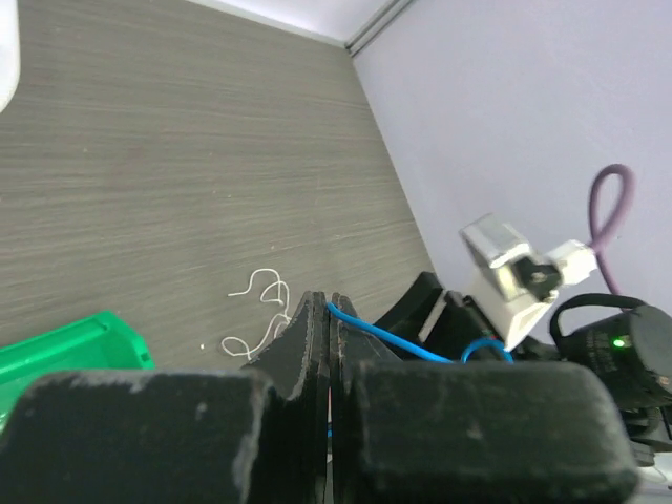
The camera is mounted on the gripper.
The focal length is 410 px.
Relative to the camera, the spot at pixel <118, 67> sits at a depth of 510 millimetres.
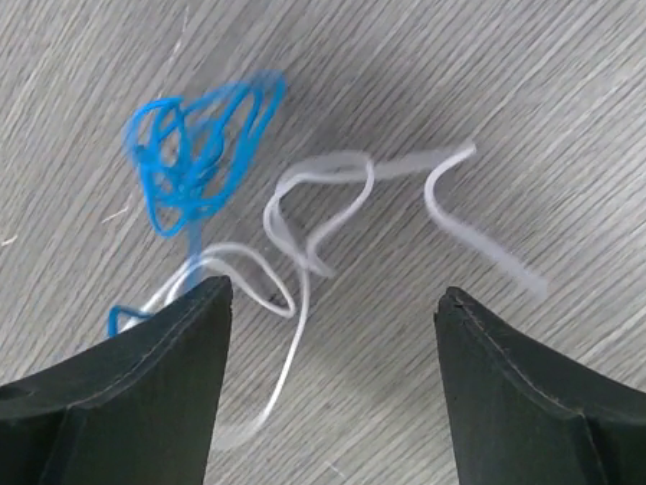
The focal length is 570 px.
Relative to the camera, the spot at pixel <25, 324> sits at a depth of 215 millimetres.
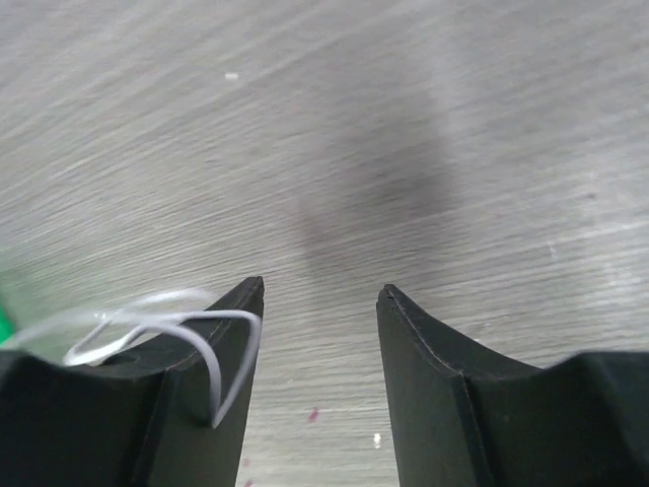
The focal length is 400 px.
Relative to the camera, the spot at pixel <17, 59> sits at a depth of 230 millimetres.
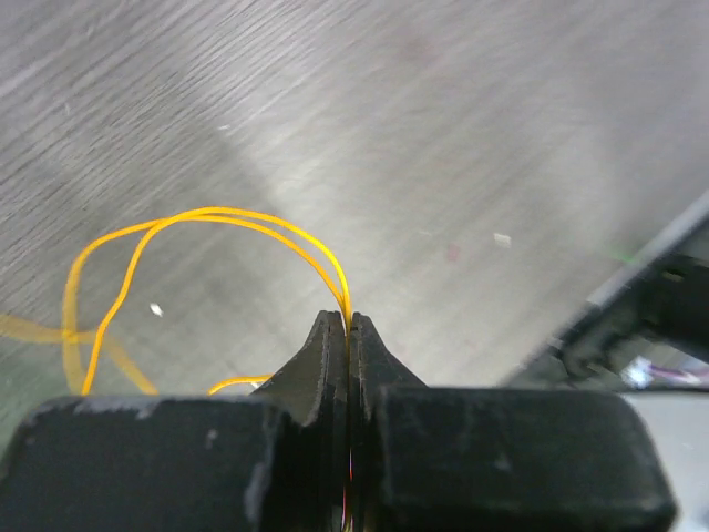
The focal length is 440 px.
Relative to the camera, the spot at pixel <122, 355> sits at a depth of 186 millimetres.
